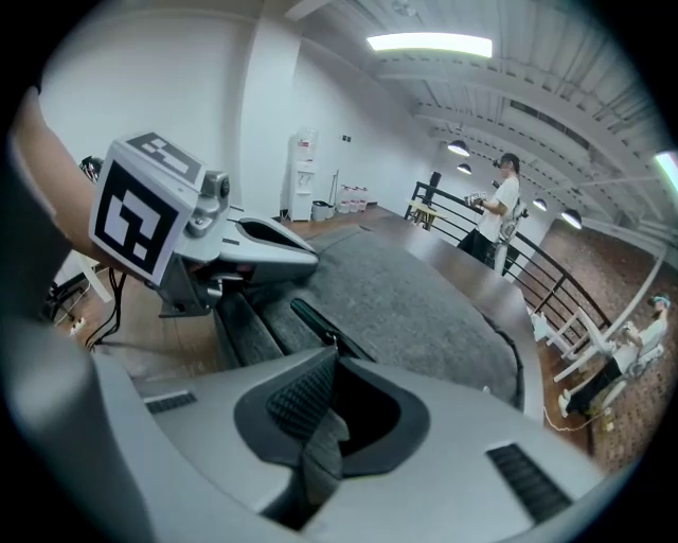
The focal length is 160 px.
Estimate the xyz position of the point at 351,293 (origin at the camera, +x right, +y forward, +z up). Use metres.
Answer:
(0.012, 0.160, -0.025)

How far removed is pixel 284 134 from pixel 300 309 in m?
2.39

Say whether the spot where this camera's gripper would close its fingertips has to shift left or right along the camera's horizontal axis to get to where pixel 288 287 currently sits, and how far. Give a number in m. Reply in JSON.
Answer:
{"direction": "left", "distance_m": 0.047}

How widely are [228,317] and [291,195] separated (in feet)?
7.87

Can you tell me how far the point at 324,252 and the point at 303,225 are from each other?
2.35 metres

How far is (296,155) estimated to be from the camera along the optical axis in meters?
1.88

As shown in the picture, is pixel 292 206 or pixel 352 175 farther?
pixel 352 175

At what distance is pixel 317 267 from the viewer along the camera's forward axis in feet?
0.60

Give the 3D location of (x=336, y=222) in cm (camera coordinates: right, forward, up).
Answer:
(-6.1, 276.8, 83.7)

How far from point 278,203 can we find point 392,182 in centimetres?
326.8

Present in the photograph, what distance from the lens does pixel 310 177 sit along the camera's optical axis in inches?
81.82

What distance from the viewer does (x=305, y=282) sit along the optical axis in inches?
6.61

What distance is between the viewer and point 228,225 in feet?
0.41

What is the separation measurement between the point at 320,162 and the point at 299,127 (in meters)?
0.68

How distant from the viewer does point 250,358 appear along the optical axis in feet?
0.35

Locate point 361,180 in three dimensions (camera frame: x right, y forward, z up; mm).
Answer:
(488, 3240, 1957)

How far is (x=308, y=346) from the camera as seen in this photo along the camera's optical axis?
122 millimetres

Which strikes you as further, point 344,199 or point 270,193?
point 344,199

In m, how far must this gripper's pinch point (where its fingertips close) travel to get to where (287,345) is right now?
0.04

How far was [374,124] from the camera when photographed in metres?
2.50

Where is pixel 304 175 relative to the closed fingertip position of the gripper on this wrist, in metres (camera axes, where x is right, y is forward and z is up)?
(-0.488, 1.910, 1.367)

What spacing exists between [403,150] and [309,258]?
15.845ft

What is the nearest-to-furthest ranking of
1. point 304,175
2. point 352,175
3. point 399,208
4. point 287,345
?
point 287,345, point 304,175, point 352,175, point 399,208

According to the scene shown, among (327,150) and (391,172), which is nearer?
(327,150)

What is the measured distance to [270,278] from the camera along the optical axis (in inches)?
5.94

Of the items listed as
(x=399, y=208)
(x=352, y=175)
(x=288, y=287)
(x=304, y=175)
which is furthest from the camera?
(x=399, y=208)
